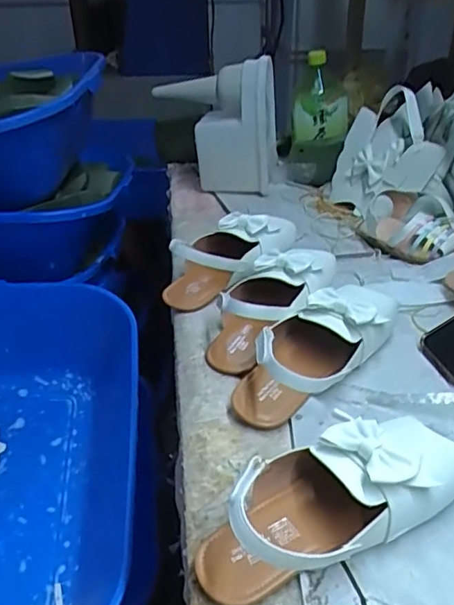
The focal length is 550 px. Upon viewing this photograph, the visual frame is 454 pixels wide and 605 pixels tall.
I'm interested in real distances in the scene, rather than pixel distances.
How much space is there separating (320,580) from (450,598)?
83 millimetres

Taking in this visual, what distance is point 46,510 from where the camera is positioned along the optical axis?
31.67 inches

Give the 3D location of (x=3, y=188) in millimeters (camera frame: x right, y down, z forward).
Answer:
(-360, -183, 895)

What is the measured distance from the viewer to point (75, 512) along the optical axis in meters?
0.81

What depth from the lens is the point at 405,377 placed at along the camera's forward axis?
53.3cm

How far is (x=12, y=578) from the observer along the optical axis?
0.73 metres

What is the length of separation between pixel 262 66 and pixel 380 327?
1.466 ft

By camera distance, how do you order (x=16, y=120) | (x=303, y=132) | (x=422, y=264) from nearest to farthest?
(x=422, y=264), (x=16, y=120), (x=303, y=132)

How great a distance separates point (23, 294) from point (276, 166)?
46.8 cm

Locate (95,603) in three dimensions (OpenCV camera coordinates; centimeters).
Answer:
(-17.0, 39.2, 70.6)

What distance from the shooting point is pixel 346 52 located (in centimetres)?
95.8

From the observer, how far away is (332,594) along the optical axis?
0.36 metres

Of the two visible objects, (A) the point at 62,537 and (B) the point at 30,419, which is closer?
(A) the point at 62,537

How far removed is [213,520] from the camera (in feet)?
1.34

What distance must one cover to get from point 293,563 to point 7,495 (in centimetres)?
63.6

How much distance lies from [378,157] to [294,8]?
1.921 ft

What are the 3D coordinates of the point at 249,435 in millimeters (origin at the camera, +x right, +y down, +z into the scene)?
(19, 116, 482)

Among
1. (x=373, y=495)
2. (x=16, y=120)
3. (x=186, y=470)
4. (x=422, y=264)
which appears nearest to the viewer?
(x=373, y=495)

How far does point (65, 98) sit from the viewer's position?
0.81 meters

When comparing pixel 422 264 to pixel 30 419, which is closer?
pixel 422 264

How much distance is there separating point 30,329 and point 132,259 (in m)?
0.40

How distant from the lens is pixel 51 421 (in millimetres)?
918
